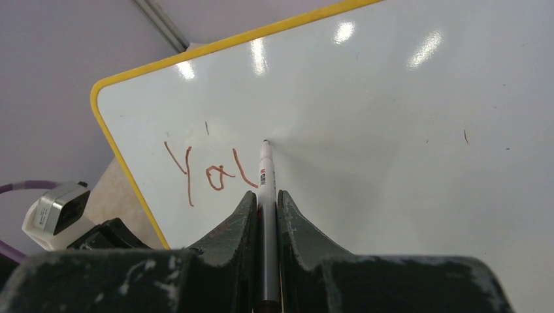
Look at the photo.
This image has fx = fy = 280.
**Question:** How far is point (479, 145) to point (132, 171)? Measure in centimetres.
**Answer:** 27.4

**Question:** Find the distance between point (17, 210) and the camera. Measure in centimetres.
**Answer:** 51.8

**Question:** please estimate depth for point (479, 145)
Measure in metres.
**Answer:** 0.172

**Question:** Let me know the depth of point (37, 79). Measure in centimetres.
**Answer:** 49.8

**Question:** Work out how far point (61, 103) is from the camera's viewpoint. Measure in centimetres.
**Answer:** 53.6

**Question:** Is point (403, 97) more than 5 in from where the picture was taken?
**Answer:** Yes.

